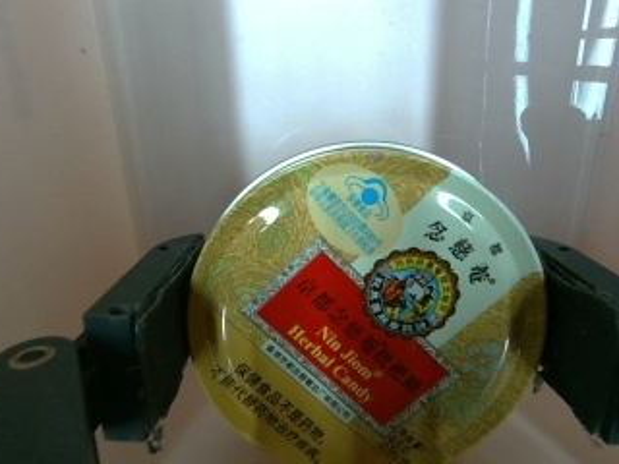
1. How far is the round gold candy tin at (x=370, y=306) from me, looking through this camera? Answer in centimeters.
It's about 6.8 centimeters away.
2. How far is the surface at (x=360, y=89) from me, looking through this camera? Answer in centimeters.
It's about 11.8 centimeters away.
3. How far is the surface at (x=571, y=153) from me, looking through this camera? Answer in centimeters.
It's about 12.2 centimeters away.
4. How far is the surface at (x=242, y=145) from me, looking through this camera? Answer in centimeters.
It's about 12.4 centimeters away.
